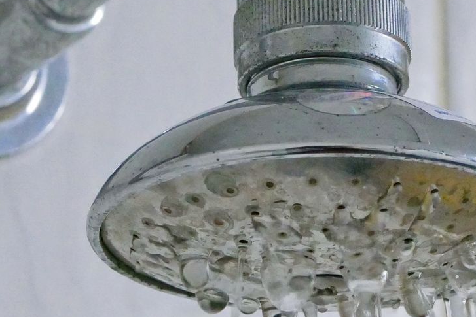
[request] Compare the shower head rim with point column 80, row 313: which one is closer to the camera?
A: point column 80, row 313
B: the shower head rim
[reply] B: the shower head rim
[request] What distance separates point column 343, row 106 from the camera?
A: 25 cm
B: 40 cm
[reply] B: 40 cm
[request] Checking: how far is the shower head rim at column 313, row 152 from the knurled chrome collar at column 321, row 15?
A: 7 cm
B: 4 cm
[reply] B: 4 cm
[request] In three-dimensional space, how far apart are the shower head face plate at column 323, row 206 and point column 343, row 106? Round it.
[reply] 2 cm
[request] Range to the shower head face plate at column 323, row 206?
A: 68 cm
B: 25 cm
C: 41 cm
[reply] C: 41 cm
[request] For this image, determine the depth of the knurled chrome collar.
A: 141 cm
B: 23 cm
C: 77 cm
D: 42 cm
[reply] D: 42 cm
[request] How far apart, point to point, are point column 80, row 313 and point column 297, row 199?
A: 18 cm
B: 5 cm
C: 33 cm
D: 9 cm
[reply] A: 18 cm
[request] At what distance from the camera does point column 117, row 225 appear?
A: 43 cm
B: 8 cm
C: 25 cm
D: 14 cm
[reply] A: 43 cm
